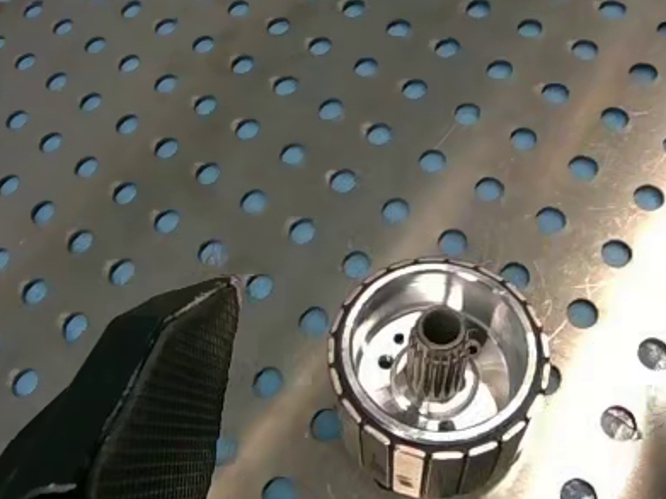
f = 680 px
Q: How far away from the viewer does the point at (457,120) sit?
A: 180 millimeters.
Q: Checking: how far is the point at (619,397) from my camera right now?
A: 135 millimeters.
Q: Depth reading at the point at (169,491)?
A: 79 millimeters.
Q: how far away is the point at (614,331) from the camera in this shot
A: 142 millimeters.
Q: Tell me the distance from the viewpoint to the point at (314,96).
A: 190 millimeters.
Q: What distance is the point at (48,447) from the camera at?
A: 66 millimeters.
